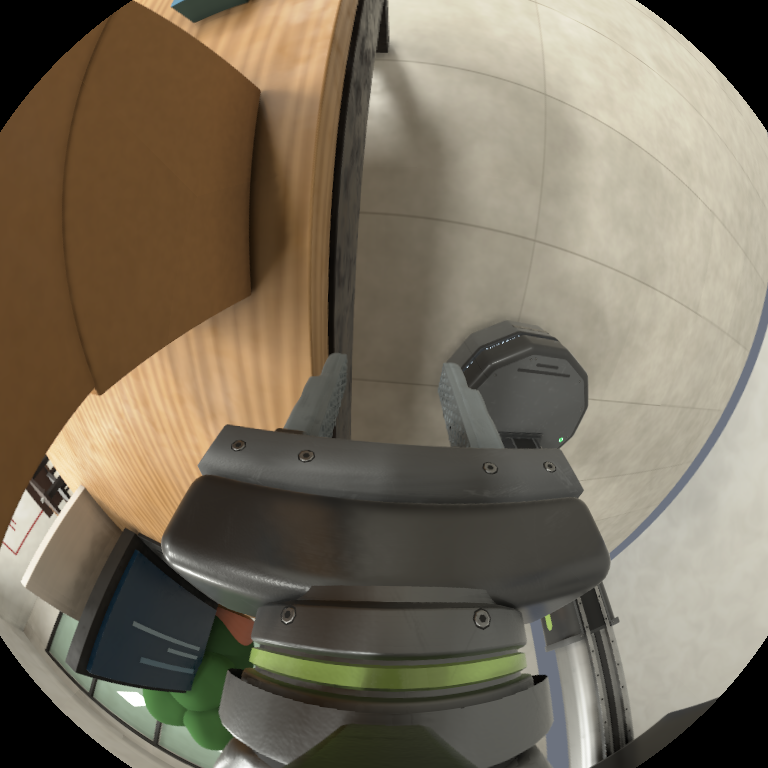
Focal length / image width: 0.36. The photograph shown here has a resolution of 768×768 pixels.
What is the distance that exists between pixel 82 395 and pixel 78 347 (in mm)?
14

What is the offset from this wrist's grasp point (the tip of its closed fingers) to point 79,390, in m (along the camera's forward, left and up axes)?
(-0.120, 0.091, -0.008)

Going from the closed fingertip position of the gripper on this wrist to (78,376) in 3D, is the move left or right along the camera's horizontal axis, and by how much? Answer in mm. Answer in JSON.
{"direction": "left", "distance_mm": 91}

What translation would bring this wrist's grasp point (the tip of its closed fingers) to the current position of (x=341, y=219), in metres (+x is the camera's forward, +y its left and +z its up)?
(0.025, 0.039, 0.122)

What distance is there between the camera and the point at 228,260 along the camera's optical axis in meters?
0.121

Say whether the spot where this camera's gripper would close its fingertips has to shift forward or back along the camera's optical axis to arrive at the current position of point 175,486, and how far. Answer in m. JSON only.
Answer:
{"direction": "forward", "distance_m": 0.114}

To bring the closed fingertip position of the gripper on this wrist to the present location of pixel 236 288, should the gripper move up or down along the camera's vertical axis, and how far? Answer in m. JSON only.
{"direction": "up", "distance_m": 0.048}

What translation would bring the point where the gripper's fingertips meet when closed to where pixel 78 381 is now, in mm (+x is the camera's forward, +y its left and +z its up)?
(-121, 91, -6)

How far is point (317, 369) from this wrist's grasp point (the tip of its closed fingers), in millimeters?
63

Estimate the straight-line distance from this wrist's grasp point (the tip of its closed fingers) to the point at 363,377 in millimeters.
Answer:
887

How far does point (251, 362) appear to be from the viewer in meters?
0.181

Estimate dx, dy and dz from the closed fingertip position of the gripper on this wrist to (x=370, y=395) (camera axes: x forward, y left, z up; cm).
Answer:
(92.3, 5.9, -5.2)

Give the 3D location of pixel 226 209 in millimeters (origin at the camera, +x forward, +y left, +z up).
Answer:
(106, 81, 89)

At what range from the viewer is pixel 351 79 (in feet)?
0.375

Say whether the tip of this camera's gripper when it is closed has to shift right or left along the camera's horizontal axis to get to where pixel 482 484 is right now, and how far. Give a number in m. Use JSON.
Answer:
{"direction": "right", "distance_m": 0.020}

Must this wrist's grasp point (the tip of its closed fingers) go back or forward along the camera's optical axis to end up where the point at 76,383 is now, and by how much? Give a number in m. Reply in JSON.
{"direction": "back", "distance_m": 0.121}

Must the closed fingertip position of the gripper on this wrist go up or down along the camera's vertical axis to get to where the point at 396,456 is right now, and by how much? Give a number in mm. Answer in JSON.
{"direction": "down", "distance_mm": 26}

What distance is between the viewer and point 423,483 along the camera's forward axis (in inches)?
2.58
